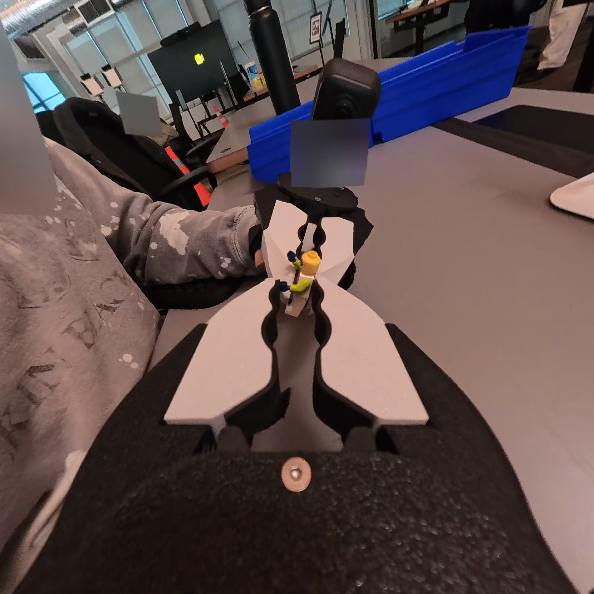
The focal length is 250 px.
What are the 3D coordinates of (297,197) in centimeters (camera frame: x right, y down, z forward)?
(0.0, -8.0, 20.5)

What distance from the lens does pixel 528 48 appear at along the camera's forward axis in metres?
2.830

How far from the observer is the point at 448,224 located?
31.5 cm

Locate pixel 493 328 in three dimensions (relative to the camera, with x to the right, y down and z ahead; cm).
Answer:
(16.2, 2.7, 20.7)

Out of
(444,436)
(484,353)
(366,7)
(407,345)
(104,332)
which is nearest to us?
(444,436)

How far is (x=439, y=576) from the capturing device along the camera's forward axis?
3.8 cm

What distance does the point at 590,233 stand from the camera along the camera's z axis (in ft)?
0.789

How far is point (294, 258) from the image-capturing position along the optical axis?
0.141 m

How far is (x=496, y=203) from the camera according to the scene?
1.026 feet

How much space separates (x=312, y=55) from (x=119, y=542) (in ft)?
22.662

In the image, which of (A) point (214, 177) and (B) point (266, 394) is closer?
(B) point (266, 394)

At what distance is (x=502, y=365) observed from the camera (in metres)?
0.186

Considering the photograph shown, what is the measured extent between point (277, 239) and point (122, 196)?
12.58 inches

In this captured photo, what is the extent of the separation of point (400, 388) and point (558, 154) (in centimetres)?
47.5

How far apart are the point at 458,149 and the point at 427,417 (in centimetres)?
53.7

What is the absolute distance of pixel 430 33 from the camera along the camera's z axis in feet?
11.555

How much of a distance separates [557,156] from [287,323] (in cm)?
42.4

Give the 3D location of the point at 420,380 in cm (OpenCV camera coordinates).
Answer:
(3.6, 2.4, 7.3)

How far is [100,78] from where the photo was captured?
16.135 feet

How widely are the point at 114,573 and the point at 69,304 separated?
0.274 m

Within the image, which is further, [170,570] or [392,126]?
[392,126]

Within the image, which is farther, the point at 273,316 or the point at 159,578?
the point at 273,316

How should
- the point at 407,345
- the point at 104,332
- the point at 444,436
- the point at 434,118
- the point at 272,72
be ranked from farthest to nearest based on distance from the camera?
the point at 272,72 → the point at 434,118 → the point at 104,332 → the point at 407,345 → the point at 444,436
